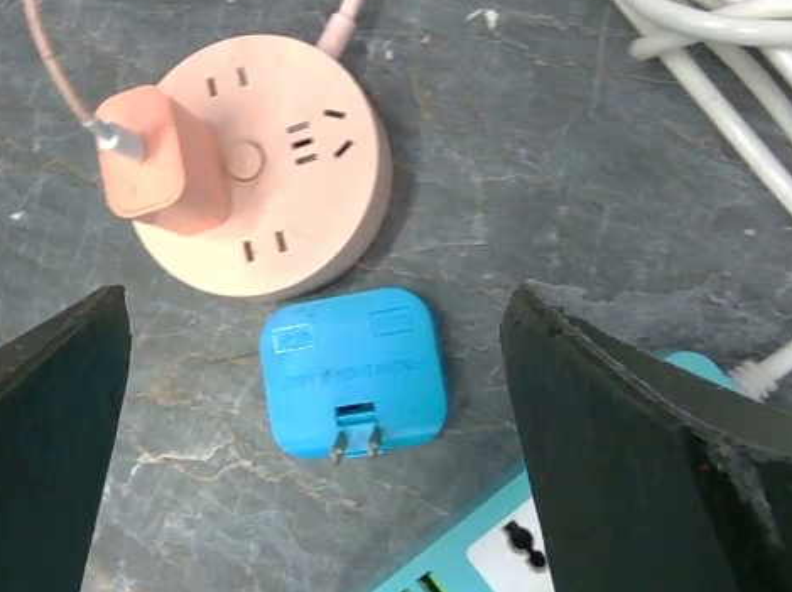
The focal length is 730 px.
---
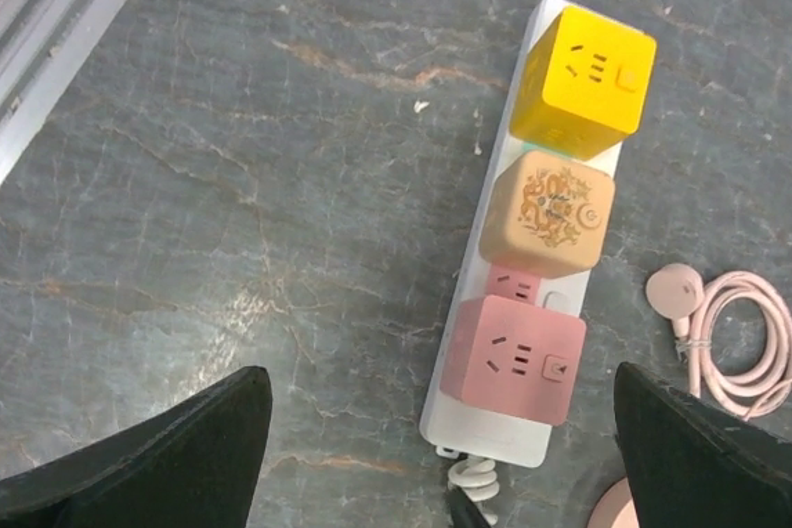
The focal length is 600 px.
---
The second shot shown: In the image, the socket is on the right.
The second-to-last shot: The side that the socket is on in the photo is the left.
